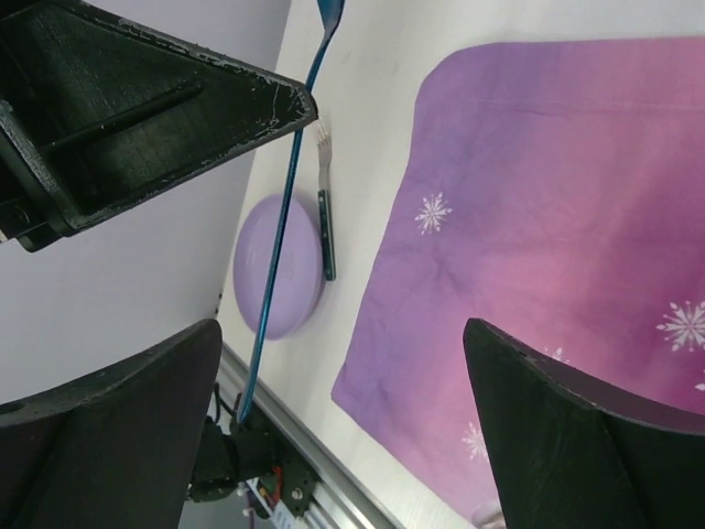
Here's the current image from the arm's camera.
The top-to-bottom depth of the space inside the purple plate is 1.1 centimetres.
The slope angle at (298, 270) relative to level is 4 degrees.
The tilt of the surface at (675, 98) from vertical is 89 degrees.
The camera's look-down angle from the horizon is 44 degrees.
